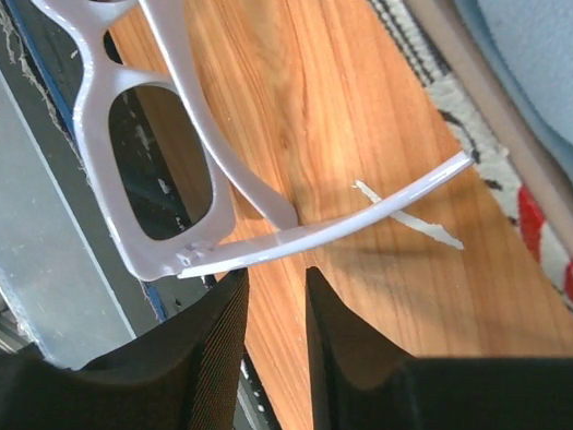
[request] Give an estimate of the distance between the point at (12,83) and the point at (271,178). Measure in centimetres.
[reply] 19.4 cm.
[request] The point at (505,224): less than 4.7 cm from camera? Write 1 for yes and 0 for no.
[reply] 0
[request] 3 cm: is the point at (132,365) farther than that from the camera? Write 1 for yes and 0 for no.
[reply] 1
[request] Estimate the distance from the camera to the point at (51,43). Measure in centimetres.
[reply] 22.0 cm.
[request] From this vantage point, how far off is the point at (102,343), in centimetres?
[reply] 40.0 cm.
[request] Estimate the distance from the camera to the point at (261,407). Measure in centimetres.
[reply] 25.2 cm.
[request] is the point at (12,83) nearer to camera compared to the point at (271,178)
Write 1 for yes and 0 for no.
[reply] 0
